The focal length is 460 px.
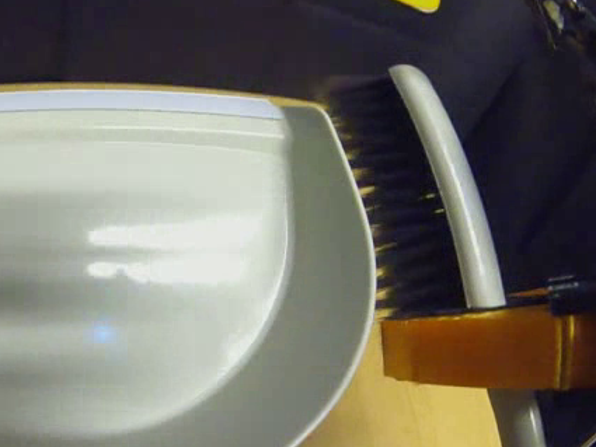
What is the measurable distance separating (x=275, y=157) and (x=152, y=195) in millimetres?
54

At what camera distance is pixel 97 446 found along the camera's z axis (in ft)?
0.39

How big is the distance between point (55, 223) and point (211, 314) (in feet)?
0.22

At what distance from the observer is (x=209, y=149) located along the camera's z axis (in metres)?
0.17

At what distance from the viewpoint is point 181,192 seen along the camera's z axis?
162mm

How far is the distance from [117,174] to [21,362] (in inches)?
3.33

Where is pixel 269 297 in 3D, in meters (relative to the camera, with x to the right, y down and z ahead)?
(-0.010, 0.032, 0.172)

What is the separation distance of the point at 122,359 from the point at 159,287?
32 millimetres

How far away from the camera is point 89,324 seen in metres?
0.14

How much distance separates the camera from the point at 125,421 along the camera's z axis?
0.433ft

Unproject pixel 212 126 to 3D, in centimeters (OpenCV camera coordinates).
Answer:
(-3.0, -4.2, 16.9)

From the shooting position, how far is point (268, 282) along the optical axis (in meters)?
0.17

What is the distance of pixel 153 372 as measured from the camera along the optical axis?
0.14 m

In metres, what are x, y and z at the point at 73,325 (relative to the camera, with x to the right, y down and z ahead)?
(-0.076, 0.040, 0.136)

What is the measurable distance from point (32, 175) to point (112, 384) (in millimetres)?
90

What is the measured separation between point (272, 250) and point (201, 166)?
0.149ft

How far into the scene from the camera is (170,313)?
0.15 metres

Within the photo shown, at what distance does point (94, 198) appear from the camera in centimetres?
14.6
